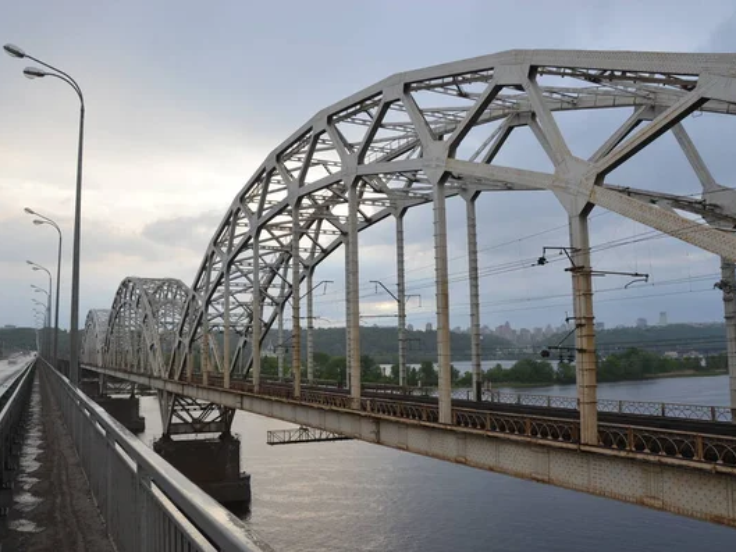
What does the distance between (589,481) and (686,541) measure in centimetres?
2118

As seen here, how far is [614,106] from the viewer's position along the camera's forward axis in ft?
89.3

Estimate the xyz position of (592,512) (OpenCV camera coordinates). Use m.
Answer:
(13.21, 13.96, 38.81)

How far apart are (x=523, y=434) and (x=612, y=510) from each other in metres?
24.3

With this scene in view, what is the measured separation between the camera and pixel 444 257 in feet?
83.0

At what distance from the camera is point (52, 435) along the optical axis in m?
12.5

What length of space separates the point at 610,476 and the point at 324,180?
21937 millimetres

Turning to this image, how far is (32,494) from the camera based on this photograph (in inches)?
291

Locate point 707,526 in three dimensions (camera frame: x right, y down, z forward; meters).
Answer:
(18.44, 13.61, 35.82)

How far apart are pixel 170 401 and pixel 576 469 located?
45669 mm

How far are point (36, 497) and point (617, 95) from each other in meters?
25.7

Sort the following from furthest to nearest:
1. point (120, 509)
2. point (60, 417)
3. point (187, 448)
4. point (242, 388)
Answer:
1. point (187, 448)
2. point (242, 388)
3. point (60, 417)
4. point (120, 509)

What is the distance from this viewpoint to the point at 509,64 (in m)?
22.1

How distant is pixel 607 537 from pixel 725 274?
16419 millimetres

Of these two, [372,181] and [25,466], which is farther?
[372,181]

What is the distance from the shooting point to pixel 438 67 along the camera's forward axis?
26.1 meters

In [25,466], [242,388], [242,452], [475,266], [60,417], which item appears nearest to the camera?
[25,466]

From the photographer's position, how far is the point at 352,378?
2884cm

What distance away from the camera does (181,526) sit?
3.48 metres

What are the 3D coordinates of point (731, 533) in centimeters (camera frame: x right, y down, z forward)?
(1908, 1353, 3468)

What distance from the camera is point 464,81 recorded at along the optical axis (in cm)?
2584

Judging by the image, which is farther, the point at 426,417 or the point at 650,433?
the point at 426,417
